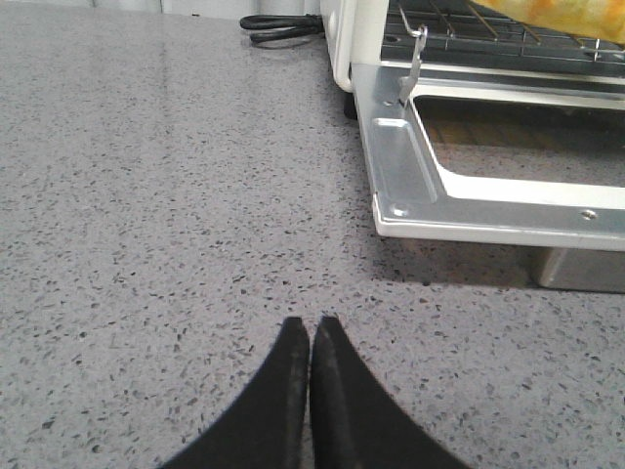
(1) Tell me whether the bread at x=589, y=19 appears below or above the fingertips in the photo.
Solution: Above
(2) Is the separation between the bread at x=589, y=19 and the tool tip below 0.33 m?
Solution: Yes
